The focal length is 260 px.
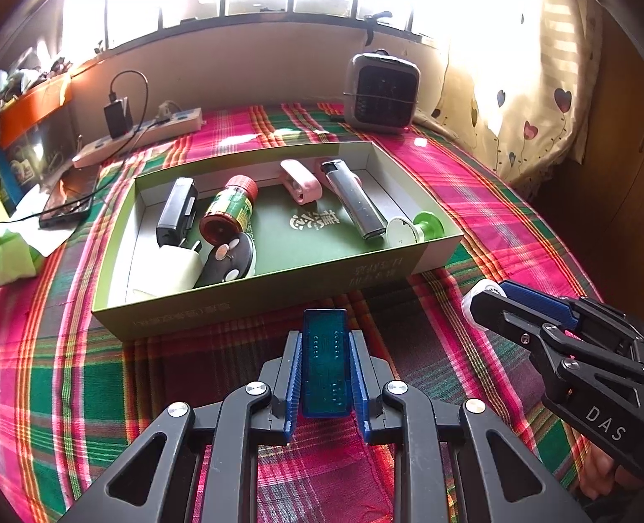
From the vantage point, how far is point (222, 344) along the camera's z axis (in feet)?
0.435

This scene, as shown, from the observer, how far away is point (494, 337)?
14.8cm

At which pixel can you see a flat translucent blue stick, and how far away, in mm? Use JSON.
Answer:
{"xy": [326, 356], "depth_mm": 114}

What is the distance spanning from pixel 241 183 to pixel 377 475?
0.210 metres

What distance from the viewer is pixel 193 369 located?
120 millimetres

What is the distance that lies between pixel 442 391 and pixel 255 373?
4.18 inches

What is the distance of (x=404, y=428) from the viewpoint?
59 millimetres

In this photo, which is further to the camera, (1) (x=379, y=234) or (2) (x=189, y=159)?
(2) (x=189, y=159)

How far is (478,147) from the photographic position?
19.01 inches

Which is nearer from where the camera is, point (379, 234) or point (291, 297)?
point (291, 297)

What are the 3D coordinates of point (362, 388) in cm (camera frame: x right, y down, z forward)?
(1.4, 4.3, 7.9)

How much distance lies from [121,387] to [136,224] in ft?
0.448

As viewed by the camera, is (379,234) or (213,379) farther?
(379,234)

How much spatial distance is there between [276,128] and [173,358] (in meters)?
0.352

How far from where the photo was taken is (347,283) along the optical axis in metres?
0.152

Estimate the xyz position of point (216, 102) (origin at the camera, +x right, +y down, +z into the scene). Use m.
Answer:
(-0.225, -0.344, 0.444)

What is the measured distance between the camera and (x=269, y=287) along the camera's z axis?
5.10 inches

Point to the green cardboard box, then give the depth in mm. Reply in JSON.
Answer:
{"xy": [257, 297], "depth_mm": 133}

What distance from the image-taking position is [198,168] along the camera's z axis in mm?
204
